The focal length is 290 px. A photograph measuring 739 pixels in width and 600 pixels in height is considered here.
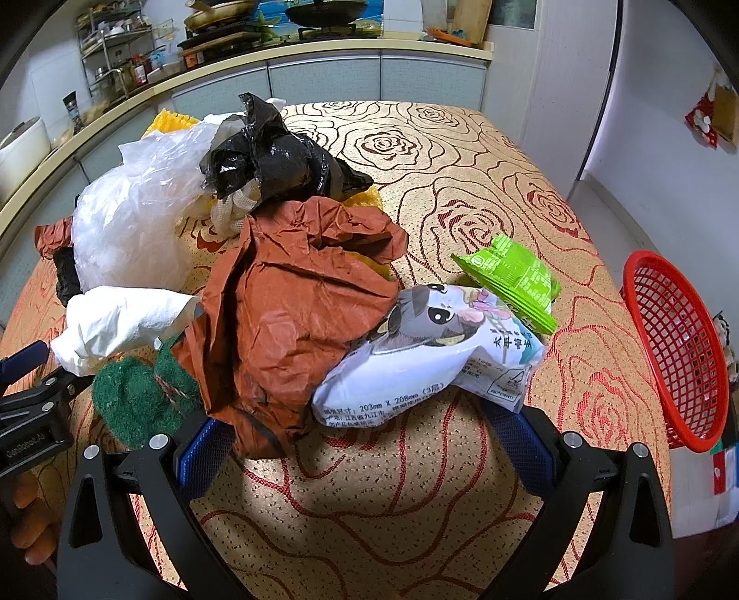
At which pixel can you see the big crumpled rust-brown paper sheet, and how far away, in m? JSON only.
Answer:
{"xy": [296, 304], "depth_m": 0.079}

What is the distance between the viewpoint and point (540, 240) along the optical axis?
0.17 meters

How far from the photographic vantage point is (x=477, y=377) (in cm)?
8.3

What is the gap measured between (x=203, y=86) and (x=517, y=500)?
112.7 cm

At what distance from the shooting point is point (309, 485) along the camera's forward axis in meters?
0.09

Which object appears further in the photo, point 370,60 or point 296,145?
point 370,60

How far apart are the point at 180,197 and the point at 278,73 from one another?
0.89 meters

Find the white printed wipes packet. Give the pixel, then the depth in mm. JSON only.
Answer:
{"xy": [425, 365], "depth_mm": 75}

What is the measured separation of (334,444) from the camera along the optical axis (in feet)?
0.33

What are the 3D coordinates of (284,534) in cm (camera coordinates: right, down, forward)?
(-3.1, 8.6, 7.7)

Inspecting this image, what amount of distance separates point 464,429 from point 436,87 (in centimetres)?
102.4

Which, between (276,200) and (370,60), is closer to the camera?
(276,200)

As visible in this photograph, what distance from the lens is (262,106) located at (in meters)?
0.08

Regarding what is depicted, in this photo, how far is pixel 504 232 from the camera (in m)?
0.17

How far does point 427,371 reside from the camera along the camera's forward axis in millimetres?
75

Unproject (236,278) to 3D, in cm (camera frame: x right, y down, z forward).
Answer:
(-4.4, -0.9, 8.8)

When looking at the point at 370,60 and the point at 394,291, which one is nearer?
the point at 394,291

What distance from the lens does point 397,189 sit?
19.6cm

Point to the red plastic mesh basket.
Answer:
(670,351)
